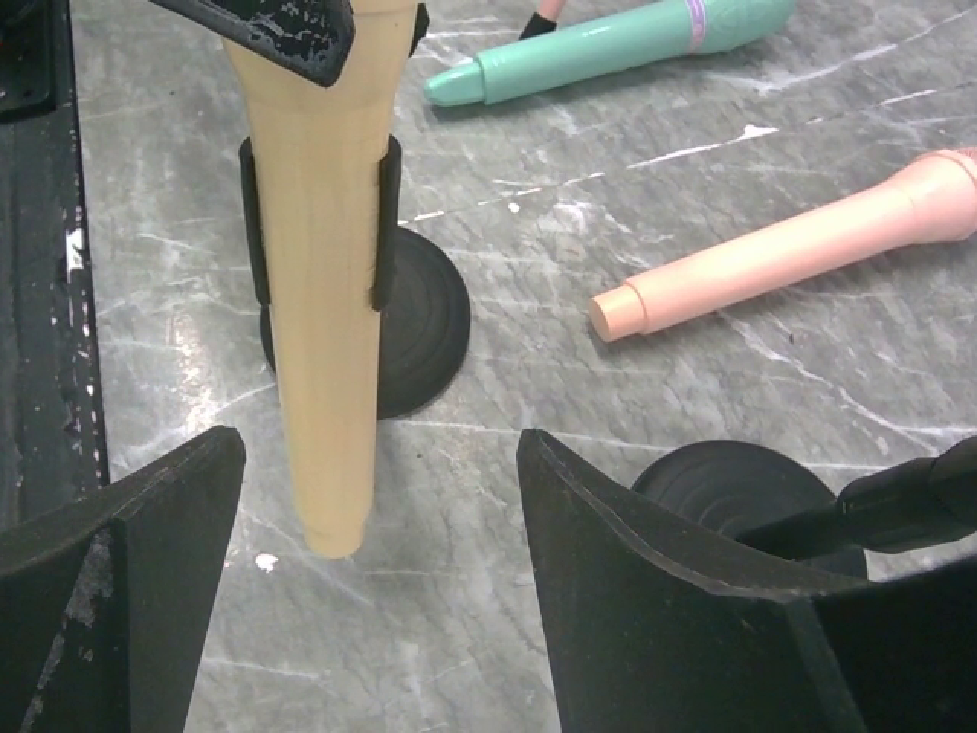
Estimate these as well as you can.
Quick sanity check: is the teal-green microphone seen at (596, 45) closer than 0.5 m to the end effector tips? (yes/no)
Yes

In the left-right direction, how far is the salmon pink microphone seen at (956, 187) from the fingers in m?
Right: 0.292 m

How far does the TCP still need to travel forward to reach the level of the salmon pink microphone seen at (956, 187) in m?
About 0.206 m

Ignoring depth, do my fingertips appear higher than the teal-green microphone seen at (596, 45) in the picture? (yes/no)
No

